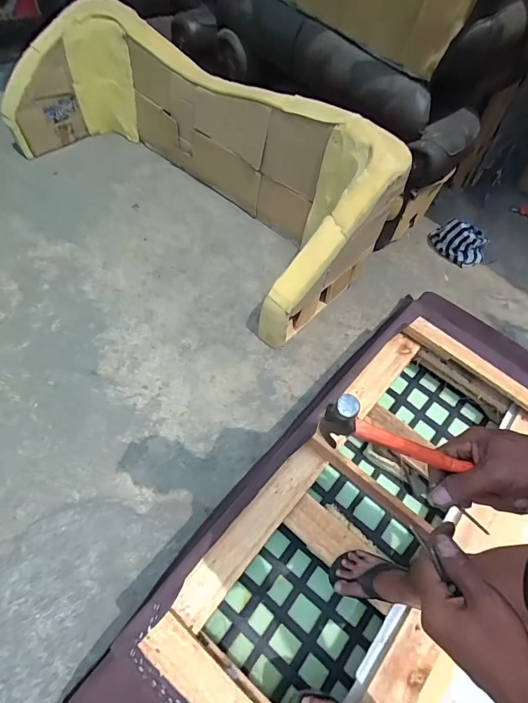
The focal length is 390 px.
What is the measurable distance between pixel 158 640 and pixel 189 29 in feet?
7.032

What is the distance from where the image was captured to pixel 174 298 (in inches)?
66.72

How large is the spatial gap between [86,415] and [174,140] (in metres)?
1.342

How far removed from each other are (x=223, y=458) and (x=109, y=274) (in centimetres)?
96.4

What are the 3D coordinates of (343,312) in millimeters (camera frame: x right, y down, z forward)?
(348, -171, 1709)

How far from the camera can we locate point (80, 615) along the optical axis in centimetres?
109.7

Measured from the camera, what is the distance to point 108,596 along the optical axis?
1.126 meters

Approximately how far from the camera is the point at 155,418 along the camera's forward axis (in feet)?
4.591

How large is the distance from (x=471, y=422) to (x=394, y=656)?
81.7cm

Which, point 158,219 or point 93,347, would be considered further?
point 158,219

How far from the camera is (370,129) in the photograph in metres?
1.363

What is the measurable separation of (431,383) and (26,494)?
1.427 meters

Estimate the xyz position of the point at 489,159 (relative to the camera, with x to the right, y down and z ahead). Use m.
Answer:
(1.303, -1.104, 2.240)

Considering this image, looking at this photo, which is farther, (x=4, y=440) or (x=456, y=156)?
(x=456, y=156)

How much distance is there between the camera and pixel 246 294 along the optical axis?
173.8 cm

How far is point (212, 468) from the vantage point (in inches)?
52.64

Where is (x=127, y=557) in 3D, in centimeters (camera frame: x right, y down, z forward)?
(-40.7, 61.9, 117.8)

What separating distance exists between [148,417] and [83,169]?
1429 millimetres

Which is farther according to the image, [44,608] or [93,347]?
[93,347]

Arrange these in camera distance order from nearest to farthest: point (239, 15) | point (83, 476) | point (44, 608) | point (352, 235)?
point (44, 608), point (83, 476), point (352, 235), point (239, 15)

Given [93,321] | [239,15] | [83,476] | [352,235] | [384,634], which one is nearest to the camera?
[384,634]

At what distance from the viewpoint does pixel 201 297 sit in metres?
1.657

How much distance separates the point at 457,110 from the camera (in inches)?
68.18
